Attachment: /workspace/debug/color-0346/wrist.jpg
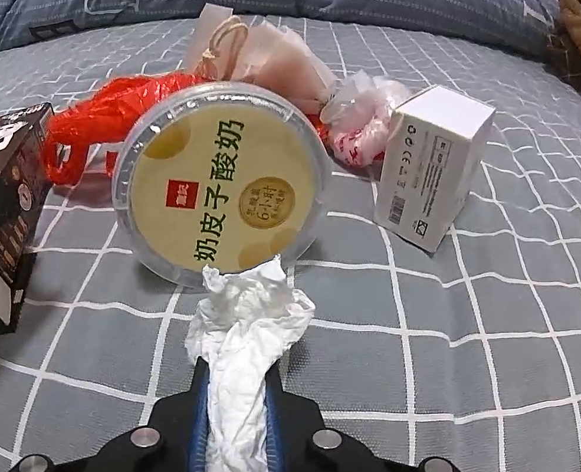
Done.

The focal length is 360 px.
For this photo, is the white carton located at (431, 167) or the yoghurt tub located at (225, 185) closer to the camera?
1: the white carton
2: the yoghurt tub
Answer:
2
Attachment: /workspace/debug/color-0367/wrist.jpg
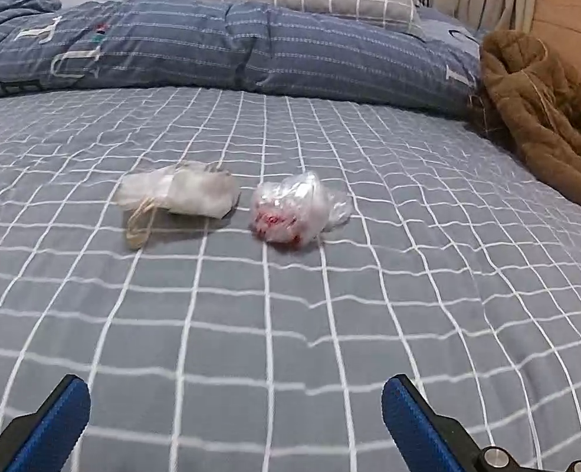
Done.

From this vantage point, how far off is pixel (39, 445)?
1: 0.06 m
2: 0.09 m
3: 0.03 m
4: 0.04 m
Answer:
1
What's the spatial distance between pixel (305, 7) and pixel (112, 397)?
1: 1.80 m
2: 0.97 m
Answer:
2
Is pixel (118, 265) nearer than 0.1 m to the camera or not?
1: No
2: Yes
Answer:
1
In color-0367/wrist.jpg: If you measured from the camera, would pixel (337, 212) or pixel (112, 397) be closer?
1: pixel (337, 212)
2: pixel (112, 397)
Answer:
2
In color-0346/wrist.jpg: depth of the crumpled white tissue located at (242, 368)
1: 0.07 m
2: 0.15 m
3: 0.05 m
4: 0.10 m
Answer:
4
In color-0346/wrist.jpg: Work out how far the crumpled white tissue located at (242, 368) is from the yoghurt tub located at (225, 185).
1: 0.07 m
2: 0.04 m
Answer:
1
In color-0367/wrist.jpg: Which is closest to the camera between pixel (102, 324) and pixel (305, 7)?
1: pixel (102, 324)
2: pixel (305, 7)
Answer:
1
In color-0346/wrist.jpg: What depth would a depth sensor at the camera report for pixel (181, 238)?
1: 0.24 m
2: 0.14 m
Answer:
2
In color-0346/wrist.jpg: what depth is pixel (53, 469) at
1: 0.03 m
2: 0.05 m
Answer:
2
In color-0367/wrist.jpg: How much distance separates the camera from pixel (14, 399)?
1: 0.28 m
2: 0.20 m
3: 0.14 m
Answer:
3
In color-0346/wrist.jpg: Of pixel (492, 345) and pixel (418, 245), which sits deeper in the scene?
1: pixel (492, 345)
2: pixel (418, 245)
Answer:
2
